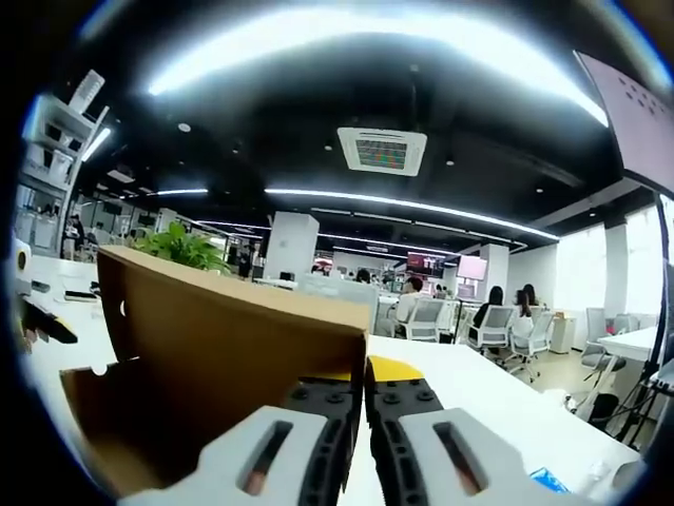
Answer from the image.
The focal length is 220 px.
Tell me how far into the scene the raised lid @ (220, 348) sits, measured from the camera. In cm, please.
13 centimetres

Compute the depth of the point at (487, 197) in camera coordinates. In cm, please.
311 centimetres

Give me the direct distance from the raised lid @ (220, 348) to the point at (201, 216). In cm, please.
596 centimetres

I wonder if the point at (345, 217) is further away from the camera than the point at (212, 106). Return a boolean.
true

Checking: how far is the point at (380, 245) from my camera right now (cm)?
470 centimetres

